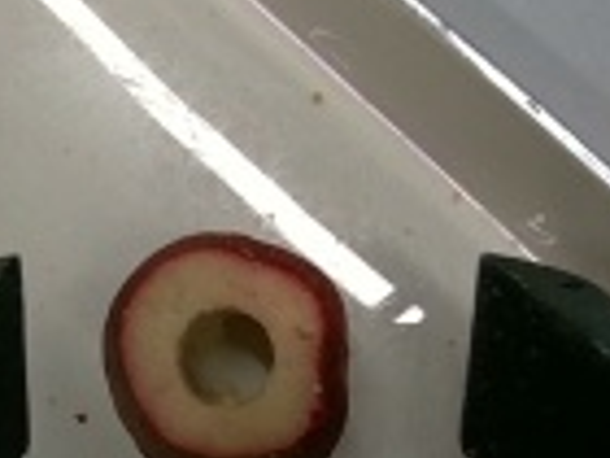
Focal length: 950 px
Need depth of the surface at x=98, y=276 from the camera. The distance from the camera to the surface at x=98, y=276 is 13 cm.
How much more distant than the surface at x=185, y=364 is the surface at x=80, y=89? Taking the surface at x=185, y=364 as the reference, the surface at x=80, y=89 is farther away by 3 cm.
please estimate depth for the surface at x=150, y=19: The image puts the surface at x=150, y=19 at a depth of 14 cm.
